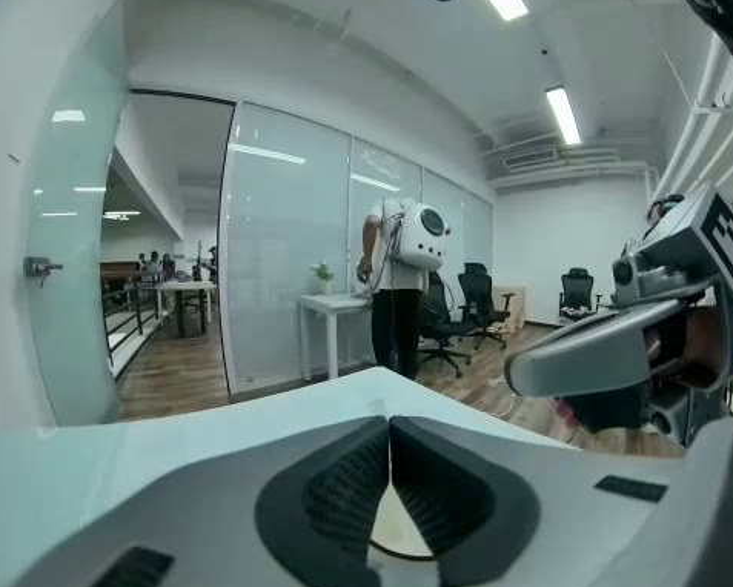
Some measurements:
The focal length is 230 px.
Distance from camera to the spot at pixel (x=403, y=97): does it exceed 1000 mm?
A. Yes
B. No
A.
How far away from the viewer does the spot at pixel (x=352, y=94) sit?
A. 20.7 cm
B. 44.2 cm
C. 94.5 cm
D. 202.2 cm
D.
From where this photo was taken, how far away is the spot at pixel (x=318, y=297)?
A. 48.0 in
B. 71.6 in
B.
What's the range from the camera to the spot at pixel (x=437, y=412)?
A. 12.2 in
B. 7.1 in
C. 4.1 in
A.
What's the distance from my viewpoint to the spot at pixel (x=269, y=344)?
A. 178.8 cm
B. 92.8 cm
A.
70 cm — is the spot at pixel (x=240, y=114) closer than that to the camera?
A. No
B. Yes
A.
